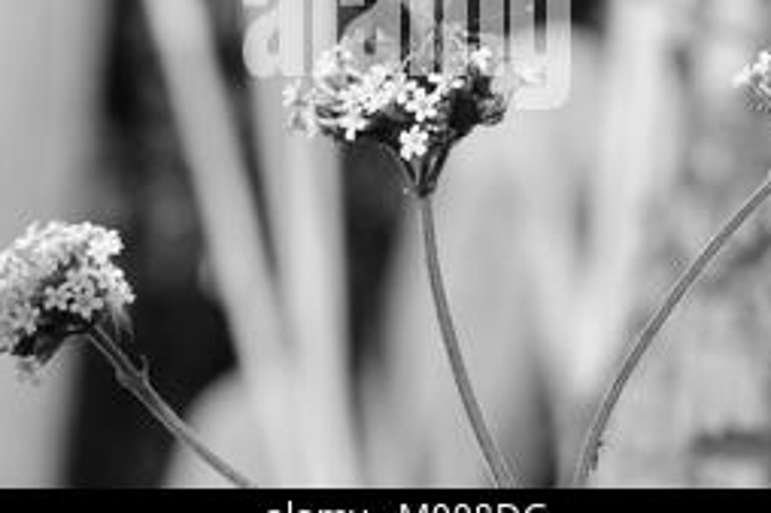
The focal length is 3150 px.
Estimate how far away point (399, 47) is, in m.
0.546
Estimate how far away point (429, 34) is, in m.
0.541
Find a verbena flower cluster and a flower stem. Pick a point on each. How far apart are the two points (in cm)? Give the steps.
Verbena flower cluster: at (405, 101), depth ~ 53.8 cm
Flower stem: at (660, 320), depth ~ 53.7 cm
Gap across the image ~ 5.7 cm
Depth gap = 53.8 - 53.7 = 0.1 cm
Straight-line distance = sqrt(gap across the image**2 + depth gap**2) = sqrt(5.7**2 + 0.1**2) = 5.7 cm
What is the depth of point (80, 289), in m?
0.547
